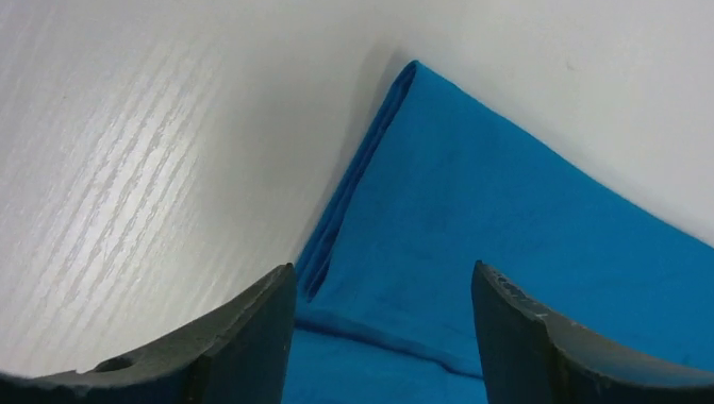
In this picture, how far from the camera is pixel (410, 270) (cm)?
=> 21.4 cm
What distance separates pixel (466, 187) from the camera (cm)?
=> 21.4 cm
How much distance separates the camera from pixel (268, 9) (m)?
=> 0.184 m
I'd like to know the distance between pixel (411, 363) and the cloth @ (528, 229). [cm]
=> 8.9 cm
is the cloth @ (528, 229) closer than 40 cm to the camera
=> yes
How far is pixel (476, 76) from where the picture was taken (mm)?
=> 209 mm
